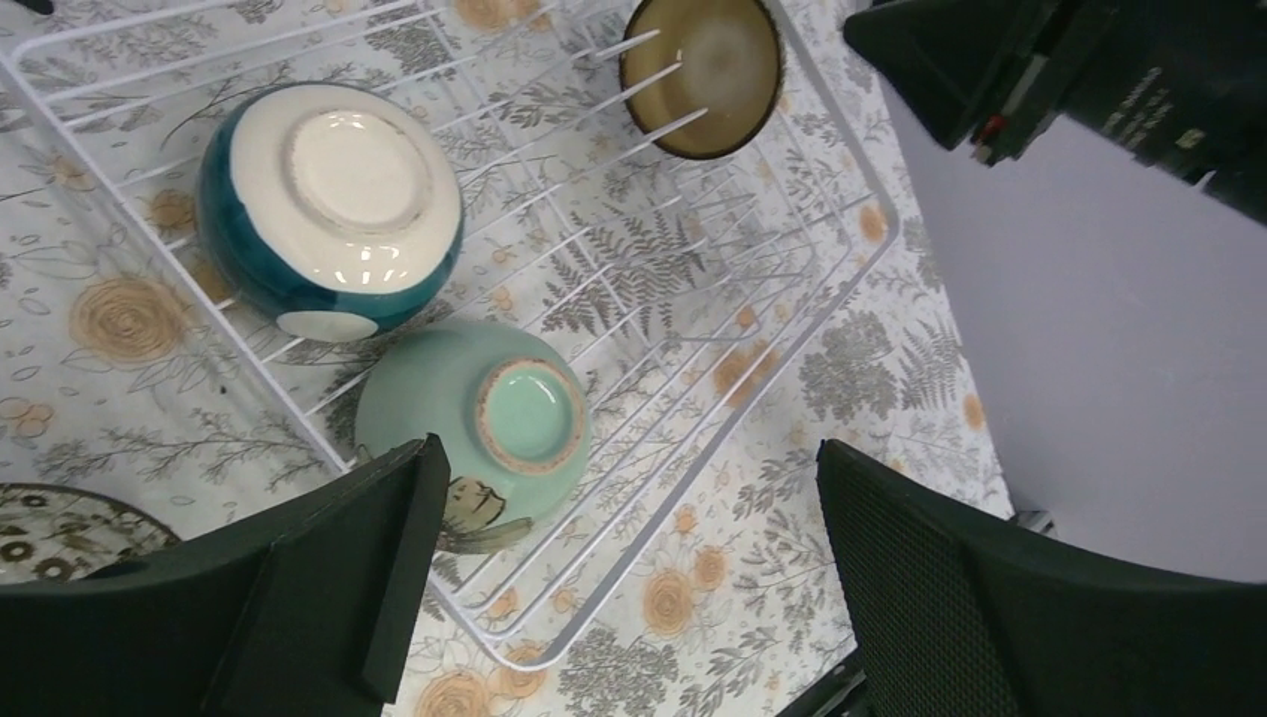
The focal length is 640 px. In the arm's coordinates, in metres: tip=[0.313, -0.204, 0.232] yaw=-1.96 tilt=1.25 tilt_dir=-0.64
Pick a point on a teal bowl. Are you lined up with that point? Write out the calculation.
Teal bowl: pixel (472, 384)
Where the gripper would land if it went straight down: (371, 505)
Gap right in the image ≈ 0.016 m
Gap up in the image ≈ 0.046 m
Image right, in the arm's axes = (cos(yaw), sin(yaw)) = (cos(-1.96), sin(-1.96)) = (-0.379, -0.925)
Image up, in the arm's axes = (-sin(yaw), cos(yaw)) = (0.925, -0.379)
Move = gap right × image right + gap up × image up = 0.016 × (-0.379, -0.925) + 0.046 × (0.925, -0.379) = (0.036, -0.032) m
Goal = tip + move = (0.313, -0.204) + (0.036, -0.032) = (0.349, -0.236) m
Length of the move = √(0.036² + (-0.032)²) = 0.048 m
Lined up (within 0.02 m)? 0.048 ≥ 0.02, so no
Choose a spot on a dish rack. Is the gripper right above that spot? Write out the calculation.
Dish rack: pixel (674, 265)
Where the gripper would land if it went straight down: (371, 505)
Gap right in the image ≈ 0.196 m
Gap up in the image ≈ 0.184 m
Image right, in the arm's axes = (cos(yaw), sin(yaw)) = (cos(-1.96), sin(-1.96)) = (-0.379, -0.925)
Image up, in the arm's axes = (-sin(yaw), cos(yaw)) = (0.925, -0.379)
Move = gap right × image right + gap up × image up = 0.196 × (-0.379, -0.925) + 0.184 × (0.925, -0.379) = (0.096, -0.251) m
Goal = tip + move = (0.313, -0.204) + (0.096, -0.251) = (0.409, -0.455) m
Length of the move = √(0.096² + (-0.251)²) = 0.269 m
Lined up (within 0.02 m)? 0.269 ≥ 0.02, so no
